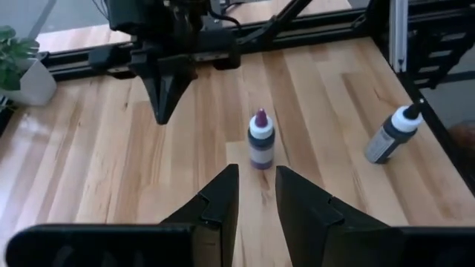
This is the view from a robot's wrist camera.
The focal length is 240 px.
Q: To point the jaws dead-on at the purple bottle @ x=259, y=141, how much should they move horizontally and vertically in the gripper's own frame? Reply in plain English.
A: It's 1.3 cm to the right and 5.0 cm down in the gripper's frame.
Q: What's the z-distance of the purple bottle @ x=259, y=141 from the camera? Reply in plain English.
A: The purple bottle @ x=259, y=141 sits about 28.8 cm away.
